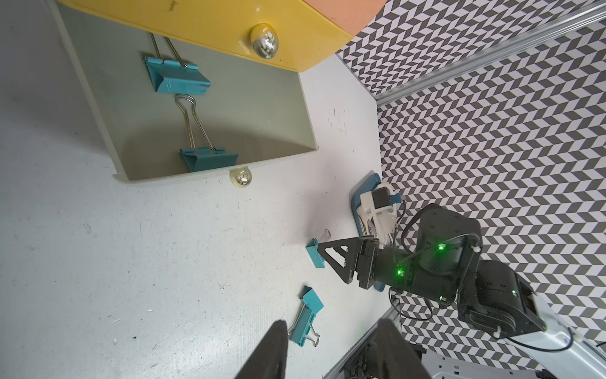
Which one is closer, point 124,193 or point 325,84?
point 124,193

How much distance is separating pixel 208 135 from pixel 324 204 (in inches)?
10.87

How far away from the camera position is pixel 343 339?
0.47 meters

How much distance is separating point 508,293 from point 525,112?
0.64m

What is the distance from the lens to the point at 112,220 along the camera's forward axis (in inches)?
8.36

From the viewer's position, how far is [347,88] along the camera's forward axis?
65.3 cm

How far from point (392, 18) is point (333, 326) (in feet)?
2.31

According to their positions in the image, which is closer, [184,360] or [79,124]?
[79,124]

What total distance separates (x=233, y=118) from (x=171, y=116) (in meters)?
0.07

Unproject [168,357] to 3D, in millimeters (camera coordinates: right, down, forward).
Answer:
(-138, 162, 224)

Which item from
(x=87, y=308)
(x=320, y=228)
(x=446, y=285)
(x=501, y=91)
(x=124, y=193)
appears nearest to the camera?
(x=87, y=308)

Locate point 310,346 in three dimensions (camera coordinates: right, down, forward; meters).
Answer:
(0.014, 0.273, 0.382)

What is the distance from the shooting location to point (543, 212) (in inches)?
21.30

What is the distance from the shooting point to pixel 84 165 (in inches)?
8.06

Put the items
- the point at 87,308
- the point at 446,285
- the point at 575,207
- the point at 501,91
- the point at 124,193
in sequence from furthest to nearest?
the point at 501,91
the point at 575,207
the point at 446,285
the point at 124,193
the point at 87,308

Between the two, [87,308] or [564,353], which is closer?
[87,308]

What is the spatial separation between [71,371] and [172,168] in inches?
6.90

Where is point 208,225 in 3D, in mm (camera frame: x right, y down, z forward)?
(-115, 44, 277)

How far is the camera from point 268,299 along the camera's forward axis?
327 millimetres

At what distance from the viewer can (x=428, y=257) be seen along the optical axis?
0.850ft

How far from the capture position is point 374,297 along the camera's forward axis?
61.6 cm

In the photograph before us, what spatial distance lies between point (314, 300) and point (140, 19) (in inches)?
15.49

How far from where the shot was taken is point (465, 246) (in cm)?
24.2
